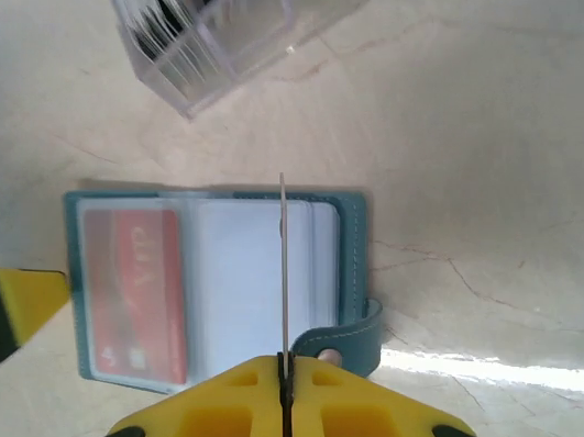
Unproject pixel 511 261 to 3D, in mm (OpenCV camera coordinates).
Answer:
(77, 15, 152)

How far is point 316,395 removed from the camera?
72 millimetres

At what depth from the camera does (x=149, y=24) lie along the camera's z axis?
135mm

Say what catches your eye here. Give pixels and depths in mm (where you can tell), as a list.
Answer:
- thin card (283, 260)
- red card (133, 288): 218 mm

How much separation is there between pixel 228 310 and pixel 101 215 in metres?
0.09

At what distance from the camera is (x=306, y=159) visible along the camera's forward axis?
0.18m

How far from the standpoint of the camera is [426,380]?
0.17m

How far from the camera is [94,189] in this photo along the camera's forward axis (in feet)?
0.75

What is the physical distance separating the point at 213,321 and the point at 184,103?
10.1 centimetres

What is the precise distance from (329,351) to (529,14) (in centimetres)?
12.7

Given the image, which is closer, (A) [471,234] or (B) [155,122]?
(A) [471,234]

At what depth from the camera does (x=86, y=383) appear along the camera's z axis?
252 millimetres

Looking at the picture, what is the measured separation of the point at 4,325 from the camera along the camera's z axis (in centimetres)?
18.3

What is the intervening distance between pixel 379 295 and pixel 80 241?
0.15 metres

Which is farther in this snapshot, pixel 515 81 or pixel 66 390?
pixel 66 390

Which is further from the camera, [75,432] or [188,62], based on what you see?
[75,432]

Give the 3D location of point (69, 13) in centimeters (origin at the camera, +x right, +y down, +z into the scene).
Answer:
(-11.7, -10.8, 22.2)

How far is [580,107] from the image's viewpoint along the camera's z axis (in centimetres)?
13.9
